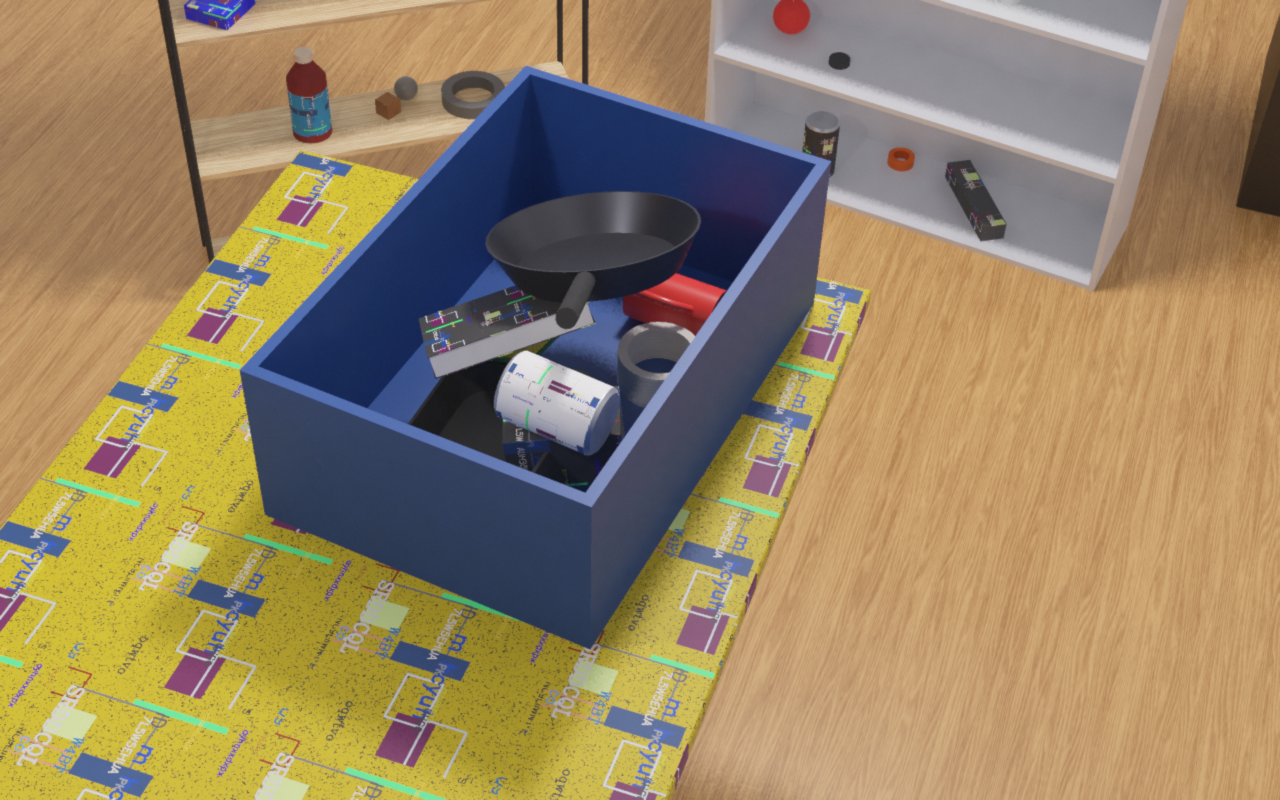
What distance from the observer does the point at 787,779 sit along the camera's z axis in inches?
105.79

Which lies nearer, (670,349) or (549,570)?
(549,570)

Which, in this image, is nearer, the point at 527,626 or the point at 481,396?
the point at 527,626

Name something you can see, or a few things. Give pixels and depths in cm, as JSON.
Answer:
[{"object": "can", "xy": [556, 402], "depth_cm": 188.3}]

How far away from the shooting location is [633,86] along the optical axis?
3.863 meters

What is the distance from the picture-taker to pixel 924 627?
2.887m

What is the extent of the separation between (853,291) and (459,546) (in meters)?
0.675

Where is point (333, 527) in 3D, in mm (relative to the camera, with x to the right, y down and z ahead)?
(-327, 136, 2011)

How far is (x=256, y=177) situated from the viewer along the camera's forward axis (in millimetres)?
3623

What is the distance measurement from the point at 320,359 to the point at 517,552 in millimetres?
327

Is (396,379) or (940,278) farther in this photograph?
(940,278)

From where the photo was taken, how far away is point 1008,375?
328.5 centimetres

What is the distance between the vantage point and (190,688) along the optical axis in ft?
6.209

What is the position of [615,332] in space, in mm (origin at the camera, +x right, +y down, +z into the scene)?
(-30, -81, 2274)

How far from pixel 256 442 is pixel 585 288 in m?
0.384

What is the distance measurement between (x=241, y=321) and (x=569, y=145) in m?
0.453

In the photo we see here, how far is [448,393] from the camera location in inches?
83.33

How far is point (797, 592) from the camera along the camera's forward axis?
293.0 centimetres
